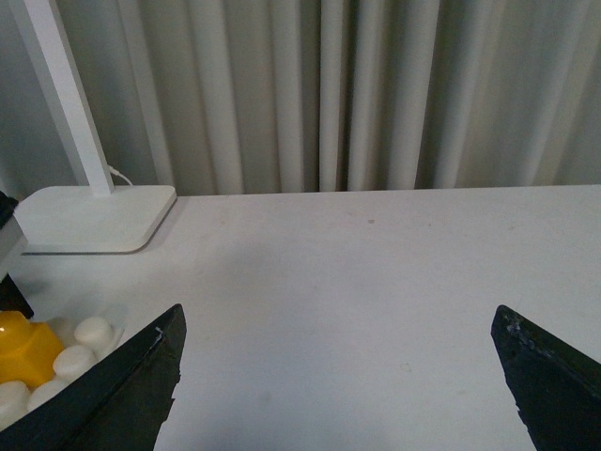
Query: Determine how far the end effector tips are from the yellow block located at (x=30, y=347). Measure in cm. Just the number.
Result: 25.8
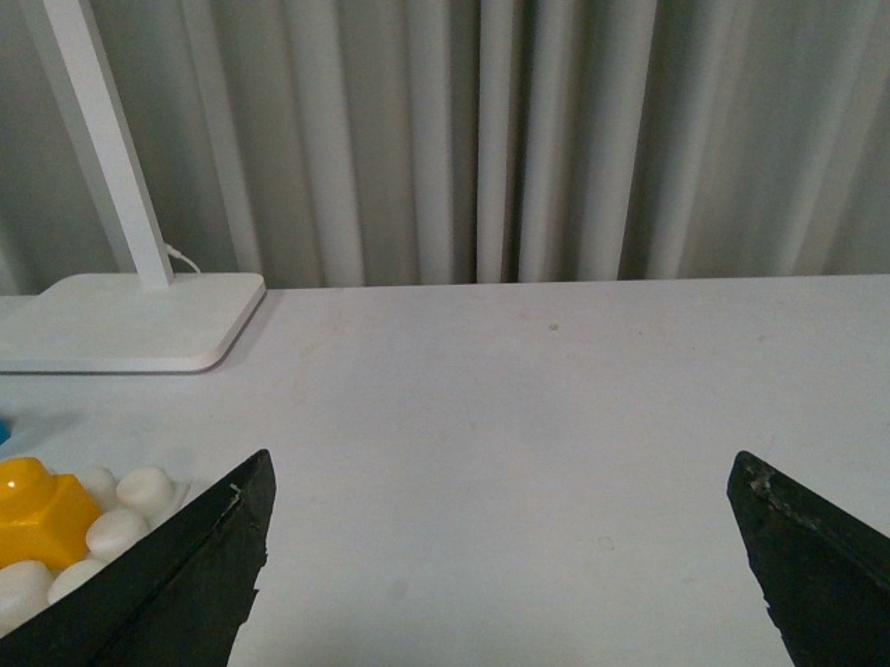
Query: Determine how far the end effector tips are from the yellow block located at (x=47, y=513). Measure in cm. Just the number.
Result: 25.6
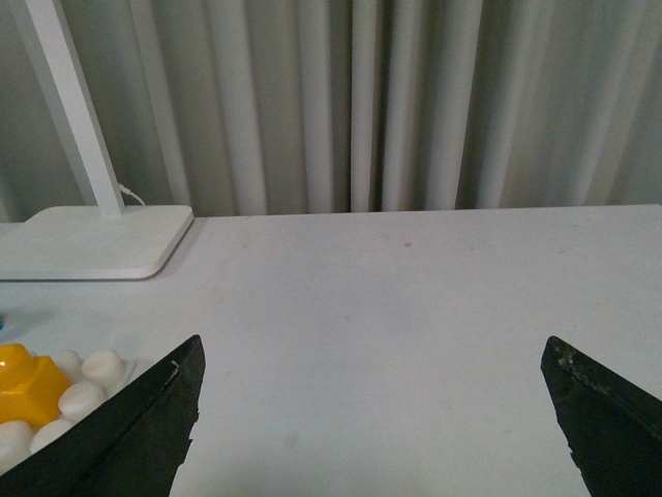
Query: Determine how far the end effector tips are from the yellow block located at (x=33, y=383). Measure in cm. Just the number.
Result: 25.9
